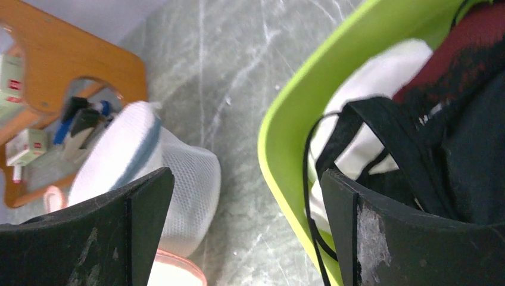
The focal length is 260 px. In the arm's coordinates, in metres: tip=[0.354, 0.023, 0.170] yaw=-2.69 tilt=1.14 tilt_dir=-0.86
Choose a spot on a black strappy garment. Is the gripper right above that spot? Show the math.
Black strappy garment: pixel (464, 131)
Spot straight below the gripper: (306, 181)
Offset right in the picture ≈ 0.113 m
Offset up in the picture ≈ 0.025 m
Picture right, in the arm's axes = (cos(yaw), sin(yaw)) = (cos(-2.69), sin(-2.69)) = (-0.900, -0.436)
Picture up, in the arm's axes = (-sin(yaw), cos(yaw)) = (0.436, -0.900)
Move = offset right × picture right + offset up × picture up = 0.113 × (-0.900, -0.436) + 0.025 × (0.436, -0.900) = (-0.091, -0.072) m
Goal = tip + move = (0.354, 0.023) + (-0.091, -0.072) = (0.263, -0.049) m
Length of the move = √((-0.091)² + (-0.072)²) = 0.116 m
Lined up (within 0.02 m)? 0.116 ≥ 0.02, so no
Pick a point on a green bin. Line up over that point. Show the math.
Green bin: pixel (298, 108)
Spot straight below the gripper: (306, 181)
Offset right in the picture ≈ -0.003 m
Offset up in the picture ≈ 0.068 m
Picture right, in the arm's axes = (cos(yaw), sin(yaw)) = (cos(-2.69), sin(-2.69)) = (-0.900, -0.436)
Picture up, in the arm's axes = (-sin(yaw), cos(yaw)) = (0.436, -0.900)
Move = offset right × picture right + offset up × picture up = -0.003 × (-0.900, -0.436) + 0.068 × (0.436, -0.900) = (0.032, -0.060) m
Goal = tip + move = (0.354, 0.023) + (0.032, -0.060) = (0.386, -0.037) m
Length of the move = √(0.032² + (-0.060)²) = 0.068 m
Lined up before the move (within 0.02 m)? 0.068 ≥ 0.02, so no
